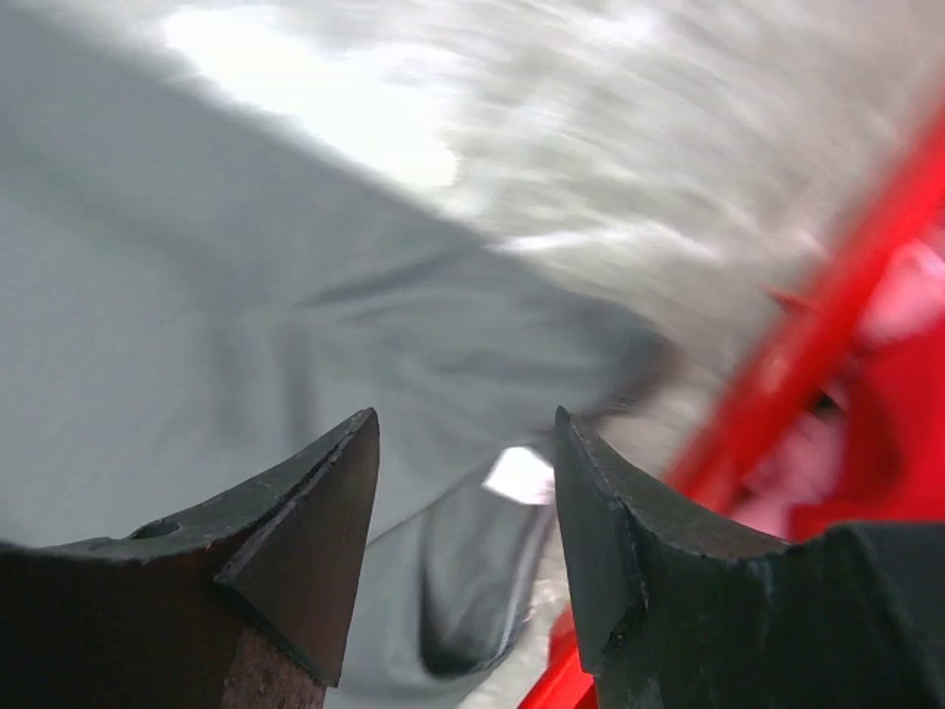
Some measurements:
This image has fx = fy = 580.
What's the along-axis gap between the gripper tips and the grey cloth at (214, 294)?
Approximately 12.0 cm.
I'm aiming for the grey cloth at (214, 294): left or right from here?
My answer: left.
